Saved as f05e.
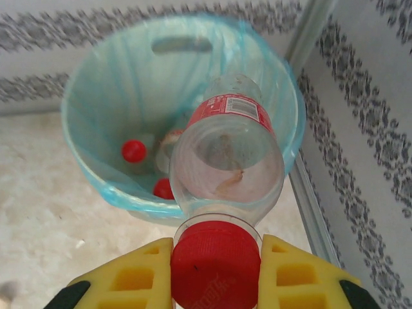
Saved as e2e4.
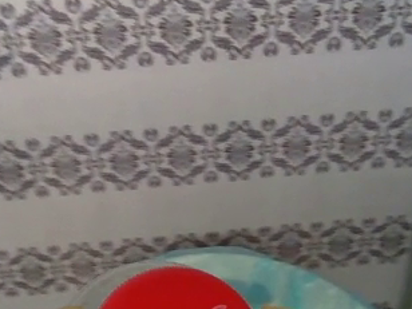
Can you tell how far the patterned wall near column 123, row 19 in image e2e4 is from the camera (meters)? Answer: 0.471 metres
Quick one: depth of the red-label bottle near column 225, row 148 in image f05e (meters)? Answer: 0.118 metres
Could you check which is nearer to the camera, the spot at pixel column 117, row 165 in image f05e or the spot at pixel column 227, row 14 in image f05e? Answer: the spot at pixel column 117, row 165 in image f05e
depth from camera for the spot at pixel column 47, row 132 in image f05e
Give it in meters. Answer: 0.588 metres
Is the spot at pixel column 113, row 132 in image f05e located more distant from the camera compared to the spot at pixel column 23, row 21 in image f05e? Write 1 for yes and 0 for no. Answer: 0
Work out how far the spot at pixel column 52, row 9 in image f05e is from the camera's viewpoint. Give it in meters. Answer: 0.418 metres
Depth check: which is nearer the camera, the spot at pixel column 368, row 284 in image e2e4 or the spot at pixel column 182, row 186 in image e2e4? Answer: the spot at pixel column 182, row 186 in image e2e4
